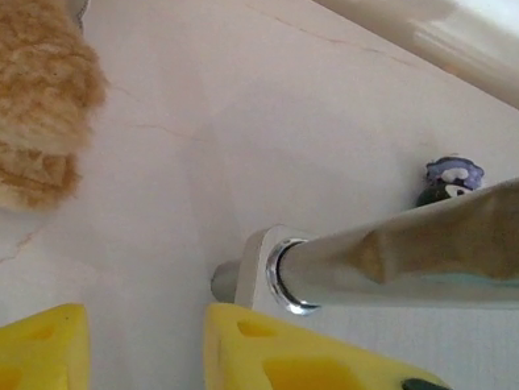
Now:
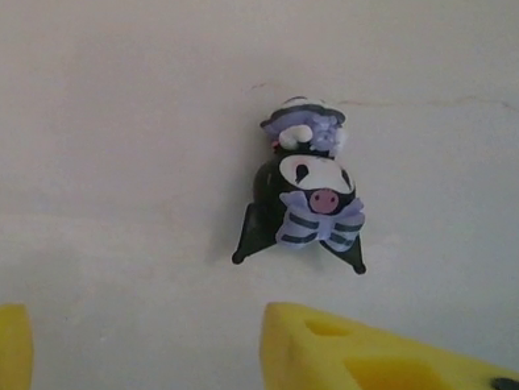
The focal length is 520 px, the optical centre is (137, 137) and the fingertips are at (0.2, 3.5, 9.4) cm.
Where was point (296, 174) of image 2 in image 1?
[457, 194]
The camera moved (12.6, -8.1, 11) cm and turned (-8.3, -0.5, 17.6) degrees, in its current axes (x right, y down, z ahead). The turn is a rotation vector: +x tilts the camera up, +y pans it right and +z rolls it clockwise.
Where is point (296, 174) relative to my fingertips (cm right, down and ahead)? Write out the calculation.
Same point in image 1: (457, 194)
Lens distortion: small
Without the rotation = (457, 194) rotated by (8.3, 0.5, -17.6) degrees = (457, 18)
Shift in x = 457 − 296 = 161 px
Pixels from centre = 457 − 137 = 320 px
Depth = (focal length × move right − pixels from centre × move ahead) / shift = (520 × 12.6 − 320 × 11) / 161 = (6552 − 3520) / 161 = 3032 / 161 = 18.8 cm
Right of the camera = (x − centre x) × depth / focal length = (296 − 137) × 18.8 / 520 = 5.7 cm
Down from the camera = (y − centre y) × depth / focal length = (174 − 137) × 18.8 / 520 = 1.3 cm
Offset = (right, down, depth) − fingertips = (5.7, 1.3, 18.8) − (0.2, 3.5, 9.4) = (5.5, -2.2, 9.4) cm
If I closed now, would that point be between the fingertips? no
